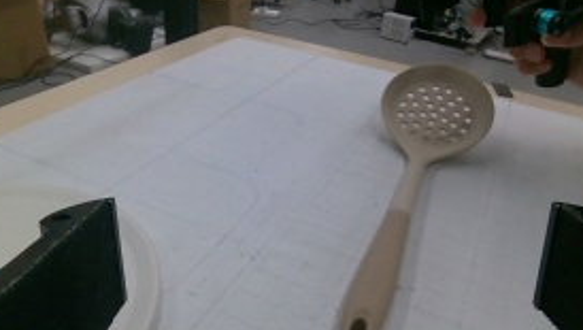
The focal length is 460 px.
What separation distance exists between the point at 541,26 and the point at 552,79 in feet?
0.41

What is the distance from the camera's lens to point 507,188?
0.40 meters

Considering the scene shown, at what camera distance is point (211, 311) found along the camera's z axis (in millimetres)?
250

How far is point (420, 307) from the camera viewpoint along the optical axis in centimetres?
26.7

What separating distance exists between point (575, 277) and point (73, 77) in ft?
7.84

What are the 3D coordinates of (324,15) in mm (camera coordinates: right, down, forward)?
(256, -1165, 3716)

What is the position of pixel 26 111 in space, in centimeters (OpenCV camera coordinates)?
(-25.4, -5.1, 44.0)

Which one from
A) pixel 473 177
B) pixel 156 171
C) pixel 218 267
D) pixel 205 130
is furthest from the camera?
pixel 205 130

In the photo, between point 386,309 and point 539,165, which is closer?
point 386,309

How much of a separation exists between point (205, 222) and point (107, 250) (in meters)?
0.24

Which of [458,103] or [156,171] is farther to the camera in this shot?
[458,103]

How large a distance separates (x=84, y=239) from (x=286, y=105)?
1.417 feet

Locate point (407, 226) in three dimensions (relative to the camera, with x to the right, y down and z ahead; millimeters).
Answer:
(79, 42, 315)

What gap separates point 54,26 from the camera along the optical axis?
2.53 meters

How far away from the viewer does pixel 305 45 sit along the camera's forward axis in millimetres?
694

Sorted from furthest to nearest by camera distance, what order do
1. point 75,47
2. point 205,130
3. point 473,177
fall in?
point 75,47
point 205,130
point 473,177

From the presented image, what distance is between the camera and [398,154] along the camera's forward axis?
1.410 feet

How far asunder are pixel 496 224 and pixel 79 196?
0.30 m

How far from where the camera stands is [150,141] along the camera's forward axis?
0.41 m

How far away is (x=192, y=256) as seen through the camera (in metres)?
0.29

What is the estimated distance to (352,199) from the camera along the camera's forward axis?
360 mm

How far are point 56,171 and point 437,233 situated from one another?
0.29 m

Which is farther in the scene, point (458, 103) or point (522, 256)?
point (458, 103)
